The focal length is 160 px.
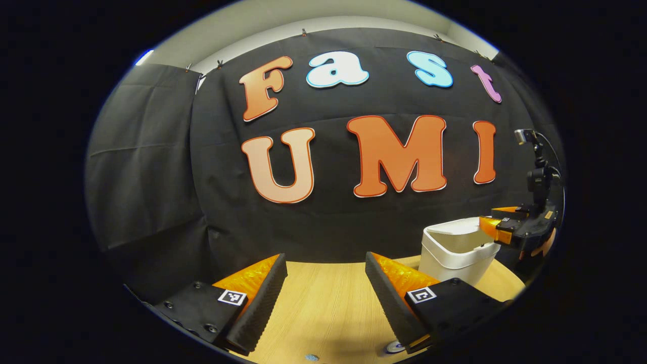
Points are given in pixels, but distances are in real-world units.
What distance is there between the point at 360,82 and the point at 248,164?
0.674 metres

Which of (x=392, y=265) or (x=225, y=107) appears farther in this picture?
(x=225, y=107)

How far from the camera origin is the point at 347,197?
60.7 centimetres

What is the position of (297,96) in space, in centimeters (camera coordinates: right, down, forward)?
(-10.9, -43.4, 59.5)

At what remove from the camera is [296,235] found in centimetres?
70.7

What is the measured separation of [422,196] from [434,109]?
1.253 feet

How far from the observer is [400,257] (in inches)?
23.36

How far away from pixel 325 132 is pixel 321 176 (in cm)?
19.0

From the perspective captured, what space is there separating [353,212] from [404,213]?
0.197 metres

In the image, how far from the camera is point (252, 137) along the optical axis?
0.700 meters

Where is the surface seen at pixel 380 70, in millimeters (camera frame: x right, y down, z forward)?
(232, -531, 468)

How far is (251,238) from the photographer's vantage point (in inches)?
31.41

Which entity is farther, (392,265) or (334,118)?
(334,118)

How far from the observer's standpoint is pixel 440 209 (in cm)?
47.6

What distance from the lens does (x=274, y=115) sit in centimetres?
64.5

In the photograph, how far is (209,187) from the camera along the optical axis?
2.572 ft

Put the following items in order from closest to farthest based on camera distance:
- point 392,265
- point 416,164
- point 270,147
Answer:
point 392,265, point 416,164, point 270,147

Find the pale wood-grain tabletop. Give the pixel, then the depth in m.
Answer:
(323, 303), 0.406 m
